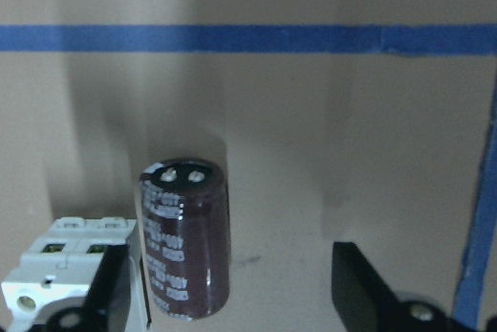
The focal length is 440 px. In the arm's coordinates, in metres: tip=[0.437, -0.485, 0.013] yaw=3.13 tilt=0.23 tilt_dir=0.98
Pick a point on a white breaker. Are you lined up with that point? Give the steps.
White breaker: pixel (66, 276)
Going straight down, the gripper lands at: (229, 242)
Offset right in the image ≈ -0.058 m
Offset up in the image ≈ -0.004 m
Image right, in the arm's axes = (cos(yaw), sin(yaw)) = (cos(3.13), sin(3.13)) = (-1.000, 0.012)
Image up, in the arm's axes = (-sin(yaw), cos(yaw)) = (-0.012, -1.000)
Move = offset right * image right + offset up * image up = -0.058 * (-1.000, 0.012) + (-0.004) * (-0.012, -1.000) = (0.058, 0.003) m
New position = tip + move = (0.437, -0.485) + (0.058, 0.003) = (0.495, -0.482) m
Length of the move = sqrt(0.058^2 + 0.003^2) = 0.058 m
Lined up (within 0.02 m)? 0.058 >= 0.02, so no
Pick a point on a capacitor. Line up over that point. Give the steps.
Capacitor: pixel (183, 241)
Going straight down, the gripper lands at: (229, 242)
Offset right in the image ≈ -0.017 m
Offset up in the image ≈ 0.007 m
Image right, in the arm's axes = (cos(yaw), sin(yaw)) = (cos(3.13), sin(3.13)) = (-1.000, 0.012)
Image up, in the arm's axes = (-sin(yaw), cos(yaw)) = (-0.012, -1.000)
Move = offset right * image right + offset up * image up = -0.017 * (-1.000, 0.012) + 0.007 * (-0.012, -1.000) = (0.017, -0.007) m
New position = tip + move = (0.437, -0.485) + (0.017, -0.007) = (0.454, -0.492) m
Length of the move = sqrt(0.017^2 + (-0.007)^2) = 0.018 m
Lined up before the move (within 0.02 m)? 0.018 < 0.02, so yes
